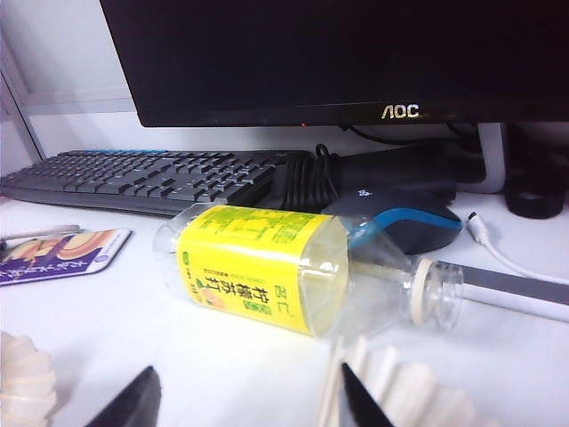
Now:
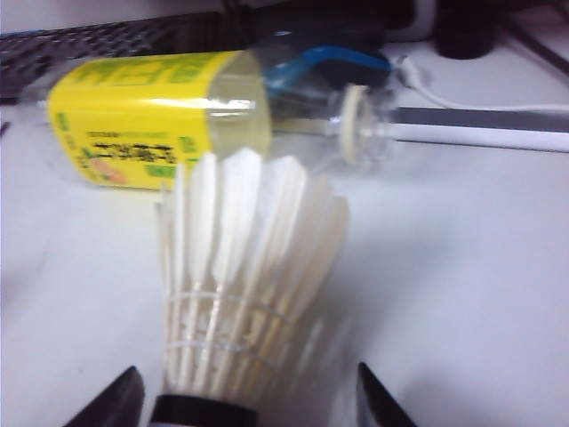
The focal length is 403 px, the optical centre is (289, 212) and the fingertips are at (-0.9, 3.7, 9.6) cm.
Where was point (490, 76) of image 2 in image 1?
[557, 241]
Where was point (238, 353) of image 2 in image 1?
out of view
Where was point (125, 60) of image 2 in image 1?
[239, 211]
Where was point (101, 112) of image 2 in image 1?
[217, 255]
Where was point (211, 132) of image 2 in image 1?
[300, 285]
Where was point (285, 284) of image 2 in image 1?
out of view
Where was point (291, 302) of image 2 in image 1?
out of view
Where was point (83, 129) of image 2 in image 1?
[200, 265]
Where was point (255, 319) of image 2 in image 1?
out of view
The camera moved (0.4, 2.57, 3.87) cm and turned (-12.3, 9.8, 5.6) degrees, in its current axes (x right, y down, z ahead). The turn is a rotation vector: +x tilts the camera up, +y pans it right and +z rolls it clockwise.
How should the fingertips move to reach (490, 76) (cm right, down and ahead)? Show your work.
In image 1: (557, 241)
Lens distortion: small
Corrected for the turn = (557, 241) rotated by (12.3, -9.8, -5.6) degrees = (467, 134)
Shift in y = 134 - 76 = 58 px
Pixels from centre = 134 - 212 = -78 px
Depth = (focal length · move down - pixels from centre · move ahead) / shift = (403 · 2.57 - (-78) · 3.87) / 58 = (1035.71 - (-301.86)) / 58 = 1337.57 / 58 = 23.1 cm
Right of the camera ≈ 11.4 cm
Down from the camera ≈ -7.7 cm
Offset = (right, down, depth) - fingertips = (11.4, -7.7, 23.1) - (-0.9, 3.7, 9.6) = (12.3, -11.4, 13.5) cm
Between the fingers? no
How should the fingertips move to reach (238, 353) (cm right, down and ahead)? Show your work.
In image 1: out of view, so can't triangulate
Depth by eye ≈ 9.4 cm
Right of the camera = (x - centre x) · depth / focal length = (238 - 289) · 9.4 / 403 = -1.2 cm
Down from the camera = (y - centre y) · depth / focal length = (353 - 212) · 9.4 / 403 = 3.3 cm
Offset = (right, down, depth) - fingertips = (-1.2, 3.3, 9.4) - (-0.9, 3.7, 9.6) = (-0.3, -0.4, -0.2) cm
Between the fingers? yes
